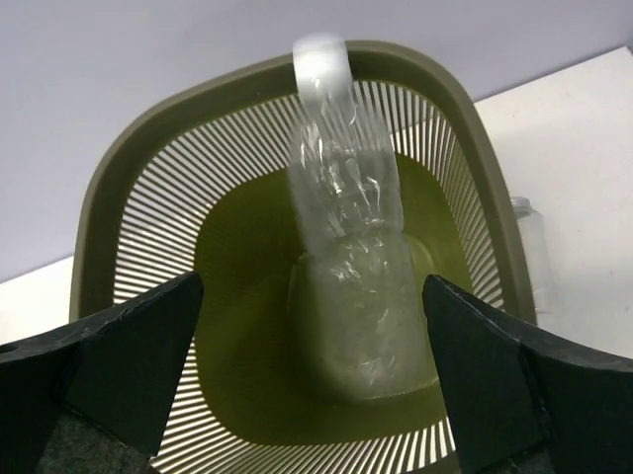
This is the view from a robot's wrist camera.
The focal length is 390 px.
What's the distance to the surface at (200, 325) from the camera position?
A: 32.8 cm
B: 16.6 cm
A
Need the farther of the surface at (460, 380) and the surface at (338, 26) from the camera.
A: the surface at (460, 380)
B: the surface at (338, 26)
B
Please determine whether the surface at (592, 212) is closer to the camera than the surface at (457, 382).
A: Yes
B: No
B
In this picture, how far from the camera is the surface at (251, 313)?
A: 41.2 cm
B: 104.8 cm
C: 65.7 cm
A
The surface at (457, 382) to the surface at (33, 352), how far?
A: 6.8 cm
B: 10.2 cm
C: 15.4 cm
D: 4.6 cm
B
How far does the surface at (592, 212) sit from the surface at (251, 313)?
A: 40.7 cm
B: 69.3 cm
C: 117.9 cm
A
